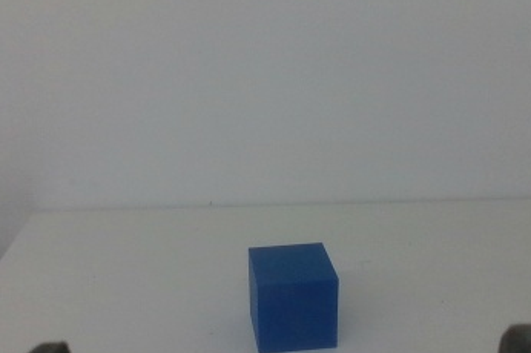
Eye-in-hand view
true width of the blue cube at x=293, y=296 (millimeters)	55
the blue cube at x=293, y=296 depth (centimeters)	44.0
